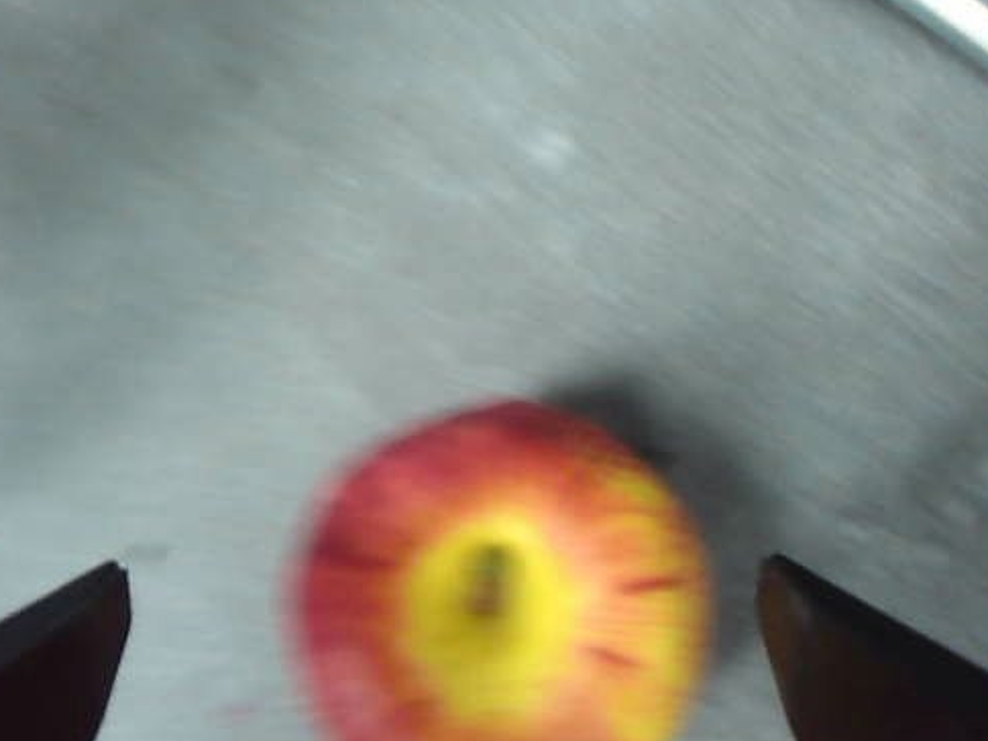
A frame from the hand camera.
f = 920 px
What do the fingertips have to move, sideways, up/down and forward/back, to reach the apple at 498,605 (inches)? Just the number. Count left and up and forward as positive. -0.3, -0.5, 0.6
